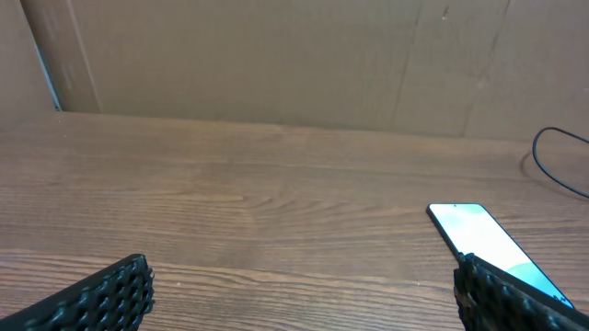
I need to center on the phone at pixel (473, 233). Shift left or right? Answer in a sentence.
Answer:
To line up with the phone at pixel (473, 233), the gripper must shift right.
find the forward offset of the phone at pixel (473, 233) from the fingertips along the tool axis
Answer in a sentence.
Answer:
The forward offset of the phone at pixel (473, 233) from the gripper's fingertips along the tool axis is 8.2 inches.
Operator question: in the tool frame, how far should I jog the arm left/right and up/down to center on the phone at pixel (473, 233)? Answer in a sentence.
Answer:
The in-plane displacement from the gripper axis to the phone at pixel (473, 233) amounts to 8.2 inches right and 6.0 inches down.
